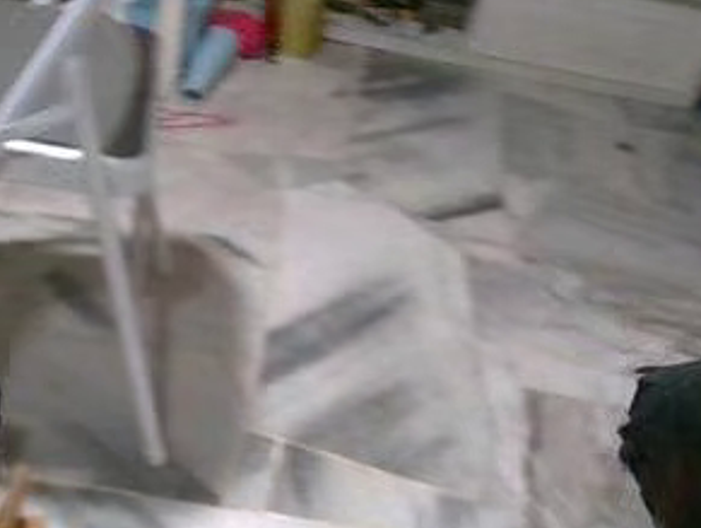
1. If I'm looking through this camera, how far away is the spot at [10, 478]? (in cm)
approximately 103 centimeters
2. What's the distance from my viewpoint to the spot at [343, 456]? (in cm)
approximately 118 centimeters
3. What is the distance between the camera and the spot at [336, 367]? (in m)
approximately 1.32 meters
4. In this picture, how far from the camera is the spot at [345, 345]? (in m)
approximately 1.36 meters
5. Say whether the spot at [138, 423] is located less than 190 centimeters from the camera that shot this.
yes
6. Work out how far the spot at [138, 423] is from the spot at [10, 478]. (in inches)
approximately 6 inches
